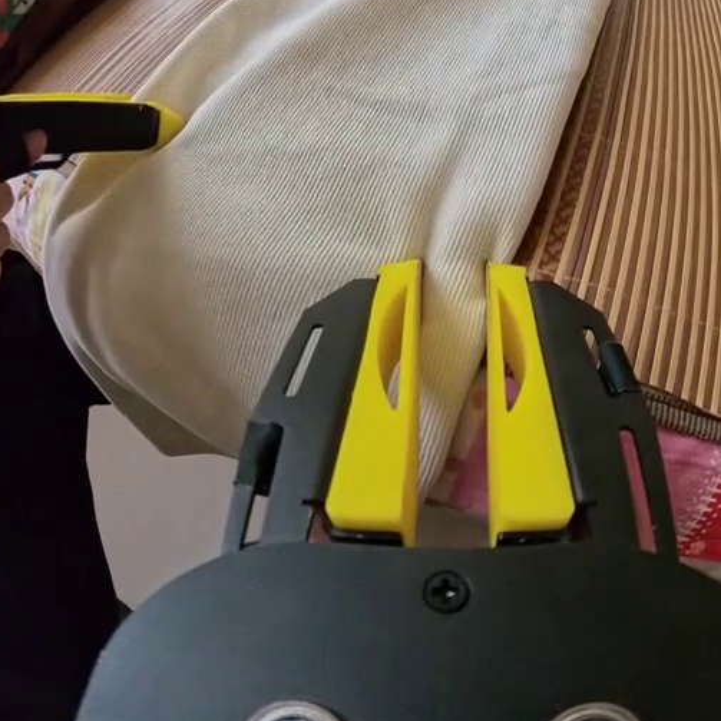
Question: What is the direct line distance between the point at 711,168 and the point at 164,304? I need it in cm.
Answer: 29.0 cm.

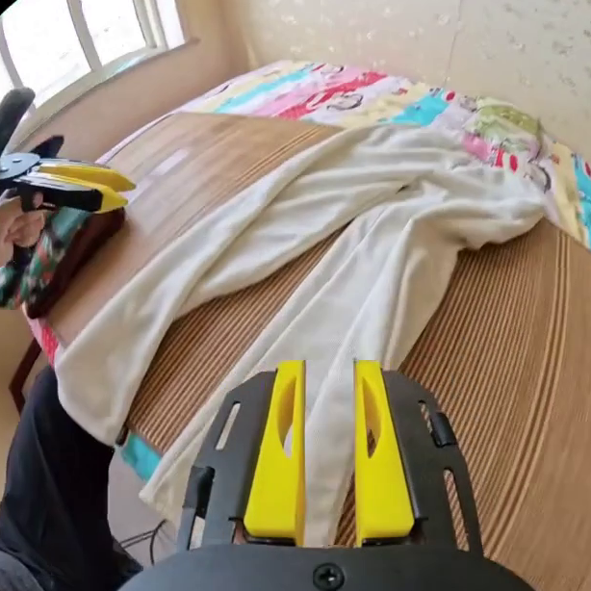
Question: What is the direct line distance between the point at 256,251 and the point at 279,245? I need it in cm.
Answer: 3.3 cm.

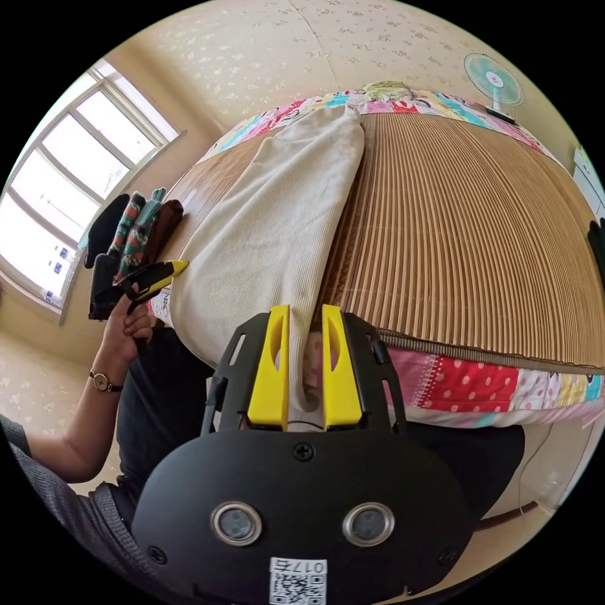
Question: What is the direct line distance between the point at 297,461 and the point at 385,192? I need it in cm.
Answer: 30.1 cm.

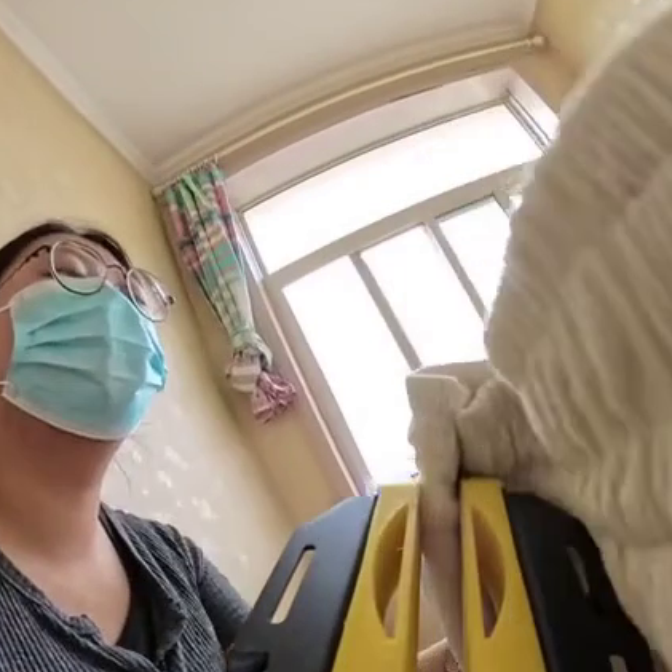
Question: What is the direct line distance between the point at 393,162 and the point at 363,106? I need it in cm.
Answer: 37.9 cm.

